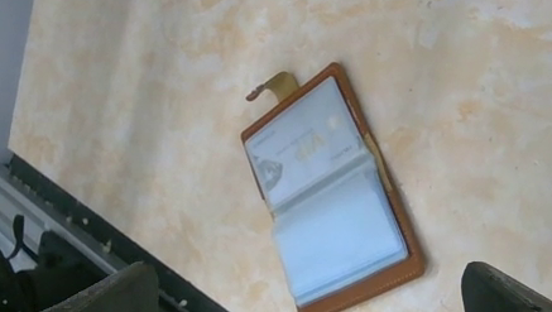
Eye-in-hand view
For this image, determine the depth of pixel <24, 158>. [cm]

70.0 centimetres

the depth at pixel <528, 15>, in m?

0.301 metres

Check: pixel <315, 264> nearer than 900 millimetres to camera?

yes

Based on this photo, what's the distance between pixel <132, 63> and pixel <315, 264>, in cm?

29.8 centimetres

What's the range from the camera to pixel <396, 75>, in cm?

35.6 centimetres

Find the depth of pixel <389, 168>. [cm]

35.4 centimetres

